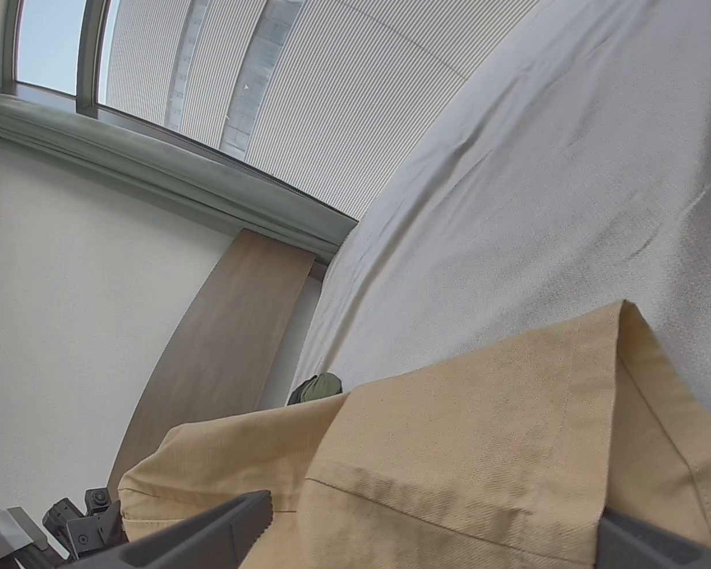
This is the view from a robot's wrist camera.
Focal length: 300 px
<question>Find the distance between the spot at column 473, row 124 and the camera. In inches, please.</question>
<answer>Roughly 20.4 inches.</answer>
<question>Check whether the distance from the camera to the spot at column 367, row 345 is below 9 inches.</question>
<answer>No.</answer>
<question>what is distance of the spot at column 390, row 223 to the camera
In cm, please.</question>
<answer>Roughly 75.9 centimeters.</answer>
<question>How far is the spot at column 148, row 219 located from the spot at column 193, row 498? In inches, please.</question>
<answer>It comes to 62.2 inches.</answer>
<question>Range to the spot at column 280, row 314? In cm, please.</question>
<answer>Approximately 126.6 centimeters.</answer>
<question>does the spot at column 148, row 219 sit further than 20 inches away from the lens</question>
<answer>Yes.</answer>
